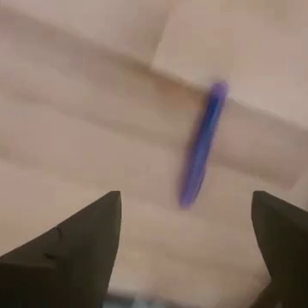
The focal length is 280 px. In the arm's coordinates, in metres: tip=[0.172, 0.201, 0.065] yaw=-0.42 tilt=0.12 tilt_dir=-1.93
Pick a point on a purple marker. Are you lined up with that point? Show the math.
Purple marker: at (201, 145)
Spot straight below the gripper: (178, 123)
Offset right in the image ≈ 0.017 m
Offset up in the image ≈ -0.016 m
Image right, in the arm's axes = (cos(yaw), sin(yaw)) = (cos(-0.42), sin(-0.42)) = (0.913, -0.408)
Image up, in the arm's axes = (-sin(yaw), cos(yaw)) = (0.408, 0.913)
Move = offset right × image right + offset up × image up = 0.017 × (0.913, -0.408) + (-0.016) × (0.408, 0.913) = (0.009, -0.022) m
New position = tip + move = (0.172, 0.201) + (0.009, -0.022) = (0.181, 0.179) m
Distance to move = √(0.009² + (-0.022)²) = 0.024 m
Lined up (within 0.02 m)? 0.024 ≥ 0.02, so no
